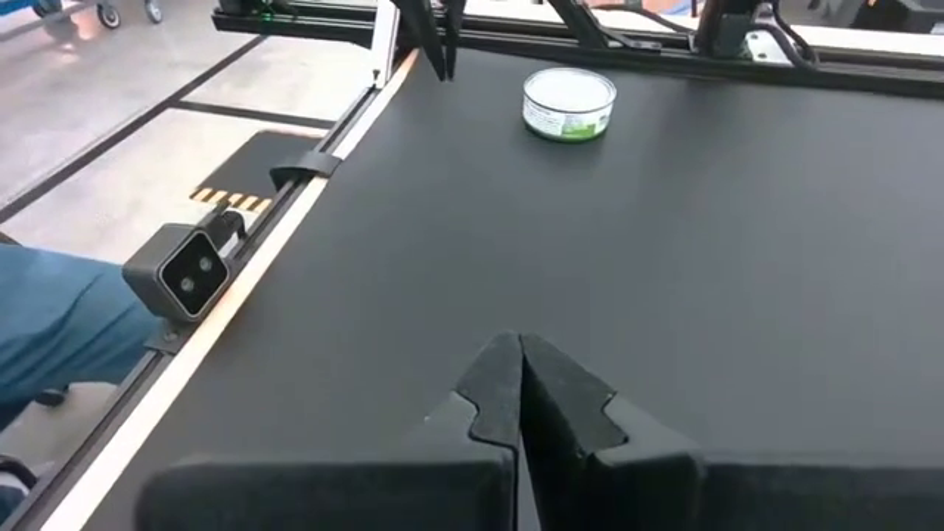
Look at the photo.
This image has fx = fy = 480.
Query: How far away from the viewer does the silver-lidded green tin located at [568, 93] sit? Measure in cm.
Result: 45 cm
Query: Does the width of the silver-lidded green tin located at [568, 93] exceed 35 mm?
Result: yes
